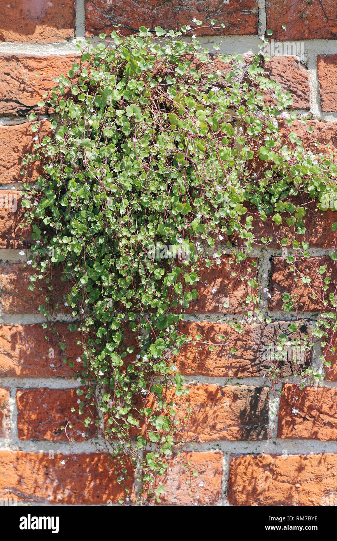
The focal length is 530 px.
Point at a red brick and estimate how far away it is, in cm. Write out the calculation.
Position in the image: (223, 355)
Opposite edges: (177, 356), (309, 332)
Size in pixels = √((309 − 177)² + (356 − 332)²) = 134 px
True size ≈ 17.0 cm
Depth = focal length × true size / size in pixels = 530 × 17.0 / 134 = 67.2 cm
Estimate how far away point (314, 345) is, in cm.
67.3
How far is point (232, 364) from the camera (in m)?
0.67
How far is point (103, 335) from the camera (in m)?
0.65
